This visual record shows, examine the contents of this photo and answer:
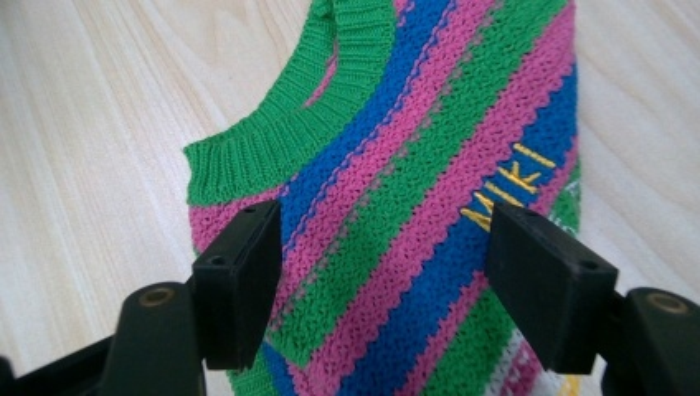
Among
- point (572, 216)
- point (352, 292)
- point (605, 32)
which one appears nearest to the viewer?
point (572, 216)

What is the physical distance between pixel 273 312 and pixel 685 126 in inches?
6.41

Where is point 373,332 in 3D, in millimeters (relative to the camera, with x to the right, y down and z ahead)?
(8, 43, 115)

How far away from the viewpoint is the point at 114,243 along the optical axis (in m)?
0.153

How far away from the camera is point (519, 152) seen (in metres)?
0.116

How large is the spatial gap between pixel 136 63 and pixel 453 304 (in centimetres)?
17.3

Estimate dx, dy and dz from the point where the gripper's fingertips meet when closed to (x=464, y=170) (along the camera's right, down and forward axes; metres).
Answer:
(0.029, -0.015, 0.005)

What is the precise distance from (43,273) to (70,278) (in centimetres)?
1.3

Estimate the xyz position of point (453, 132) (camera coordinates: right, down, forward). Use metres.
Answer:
(0.033, -0.021, 0.116)

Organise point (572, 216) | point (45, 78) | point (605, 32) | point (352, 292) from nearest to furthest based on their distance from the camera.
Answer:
point (572, 216), point (352, 292), point (605, 32), point (45, 78)

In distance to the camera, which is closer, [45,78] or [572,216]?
[572,216]

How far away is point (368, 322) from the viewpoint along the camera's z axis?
116 mm

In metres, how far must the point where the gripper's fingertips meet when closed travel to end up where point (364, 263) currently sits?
0.018

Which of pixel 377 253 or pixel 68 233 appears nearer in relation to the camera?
pixel 377 253

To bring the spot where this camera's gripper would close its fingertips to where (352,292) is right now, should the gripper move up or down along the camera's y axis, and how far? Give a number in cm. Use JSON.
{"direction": "down", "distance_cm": 2.5}

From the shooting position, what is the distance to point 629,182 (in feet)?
0.431

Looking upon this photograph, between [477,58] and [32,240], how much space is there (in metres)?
0.201

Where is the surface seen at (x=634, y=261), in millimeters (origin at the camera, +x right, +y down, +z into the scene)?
(101, 23, 126)

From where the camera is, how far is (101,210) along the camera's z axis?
15.7 centimetres

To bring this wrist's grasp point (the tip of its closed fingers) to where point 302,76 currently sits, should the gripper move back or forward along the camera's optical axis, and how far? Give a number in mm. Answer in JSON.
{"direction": "forward", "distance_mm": 38}

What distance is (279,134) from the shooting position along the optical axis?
130 mm

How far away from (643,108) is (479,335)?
110 millimetres

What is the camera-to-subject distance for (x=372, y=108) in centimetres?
13.1

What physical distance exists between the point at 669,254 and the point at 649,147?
4.0 cm

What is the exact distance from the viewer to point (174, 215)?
152mm

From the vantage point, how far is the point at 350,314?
118mm

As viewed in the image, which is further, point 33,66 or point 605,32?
point 33,66
